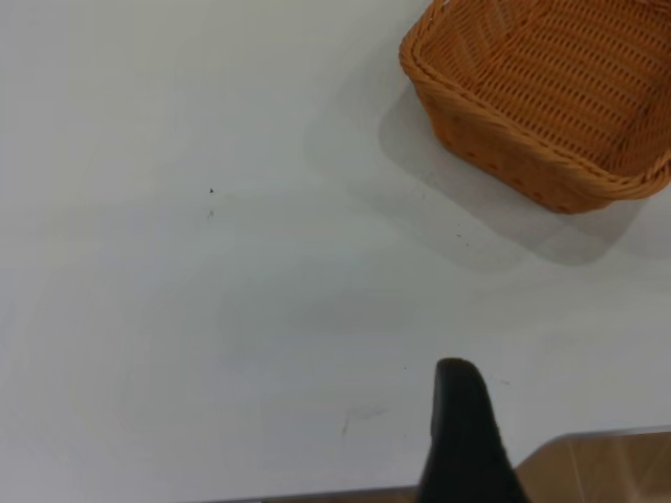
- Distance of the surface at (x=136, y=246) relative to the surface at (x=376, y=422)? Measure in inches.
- 8.6 in.
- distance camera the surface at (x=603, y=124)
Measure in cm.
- 50.0 cm.
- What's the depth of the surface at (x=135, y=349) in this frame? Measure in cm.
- 44.3 cm.
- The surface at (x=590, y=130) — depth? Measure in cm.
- 49.8 cm.
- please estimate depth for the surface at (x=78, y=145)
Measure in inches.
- 20.6 in.
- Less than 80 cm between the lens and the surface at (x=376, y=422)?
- Yes.
